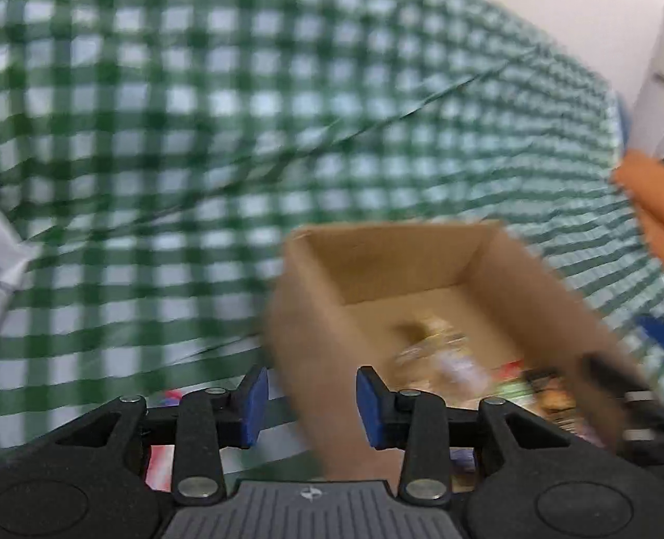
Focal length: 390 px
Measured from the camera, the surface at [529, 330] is 41.7 centimeters away.
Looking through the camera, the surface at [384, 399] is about 10.5 centimeters away.
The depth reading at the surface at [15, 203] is 35.7 centimeters.
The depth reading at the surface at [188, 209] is 48.6 centimeters.
